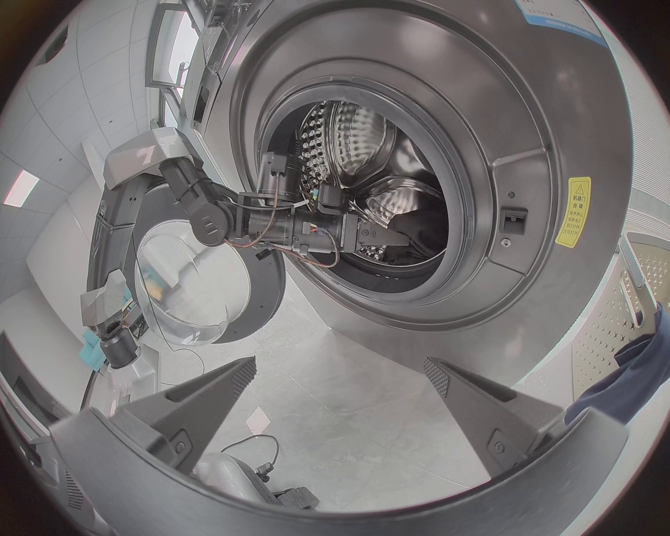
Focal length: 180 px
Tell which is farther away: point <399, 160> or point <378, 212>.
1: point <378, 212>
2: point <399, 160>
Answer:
1
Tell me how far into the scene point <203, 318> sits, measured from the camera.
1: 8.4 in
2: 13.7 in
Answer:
2
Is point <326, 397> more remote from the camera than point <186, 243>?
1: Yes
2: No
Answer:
1
